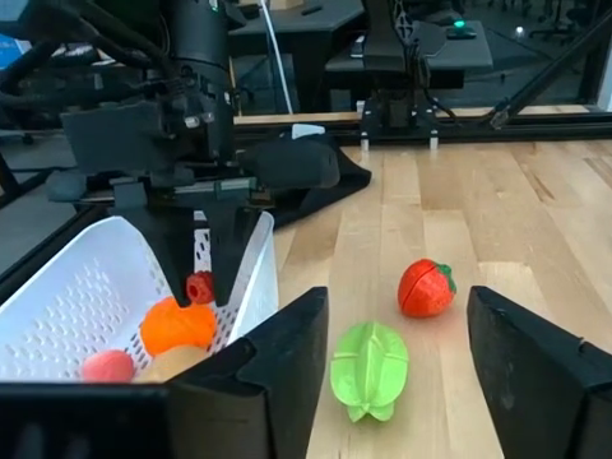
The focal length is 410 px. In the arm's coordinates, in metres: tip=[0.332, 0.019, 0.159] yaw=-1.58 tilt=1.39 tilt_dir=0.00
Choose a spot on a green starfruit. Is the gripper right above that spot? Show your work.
Green starfruit: at (369, 367)
Where the gripper would land: below the image
Gap right in the image ~ -0.013 m
Gap up in the image ~ 0.091 m
Image right, in the arm's axes = (cos(yaw), sin(yaw)) = (cos(-1.58), sin(-1.58)) = (-0.009, -1.000)
Image up, in the arm's axes = (-sin(yaw), cos(yaw)) = (1.000, -0.009)
Move = gap right * image right + gap up * image up = -0.013 * (-0.009, -1.000) + 0.091 * (1.000, -0.009) = (0.091, 0.012) m
Goal = tip + move = (0.332, 0.019) + (0.091, 0.012) = (0.423, 0.031) m
Distance to move = sqrt(0.091**2 + 0.012**2) = 0.092 m
Lined up (within 0.02 m)? 0.092 >= 0.02, so no
